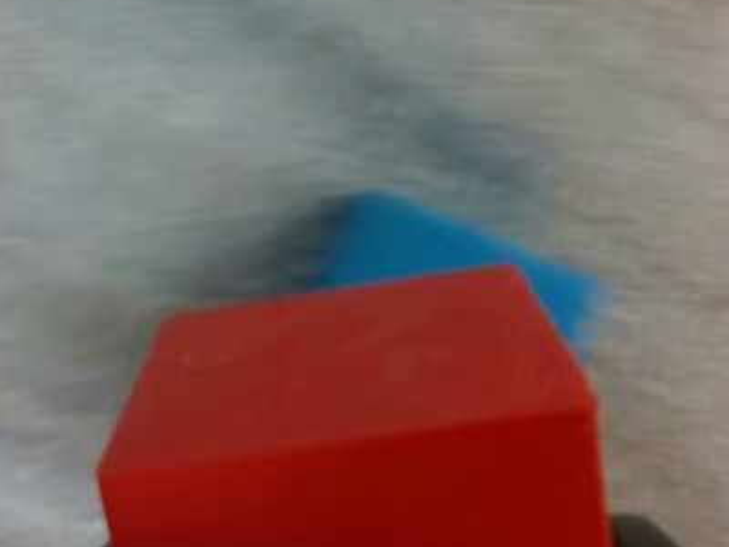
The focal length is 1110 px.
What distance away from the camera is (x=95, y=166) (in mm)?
204

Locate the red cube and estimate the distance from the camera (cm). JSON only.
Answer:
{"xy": [363, 473], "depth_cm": 8.2}

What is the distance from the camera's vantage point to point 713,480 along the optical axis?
9.41 inches

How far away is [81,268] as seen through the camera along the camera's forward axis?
0.207 meters

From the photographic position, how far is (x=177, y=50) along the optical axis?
7.98 inches

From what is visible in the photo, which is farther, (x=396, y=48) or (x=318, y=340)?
(x=396, y=48)

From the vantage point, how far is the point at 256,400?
91 mm

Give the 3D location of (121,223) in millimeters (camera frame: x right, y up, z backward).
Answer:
(-46, 9, -207)

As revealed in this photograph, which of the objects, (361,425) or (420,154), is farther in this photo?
(420,154)

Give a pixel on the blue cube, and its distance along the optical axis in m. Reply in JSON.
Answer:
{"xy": [443, 254], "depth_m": 0.181}

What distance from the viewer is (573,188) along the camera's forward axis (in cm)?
22.1

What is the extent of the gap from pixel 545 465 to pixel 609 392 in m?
0.153

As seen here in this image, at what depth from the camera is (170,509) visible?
0.269 ft

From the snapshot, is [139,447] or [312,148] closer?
[139,447]

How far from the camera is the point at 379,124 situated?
0.695 feet

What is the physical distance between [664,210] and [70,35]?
12.0 cm

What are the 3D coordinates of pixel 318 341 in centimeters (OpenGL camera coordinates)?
(-0.4, -0.6, -10.3)

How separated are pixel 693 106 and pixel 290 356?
147 mm

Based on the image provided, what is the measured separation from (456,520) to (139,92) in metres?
0.139
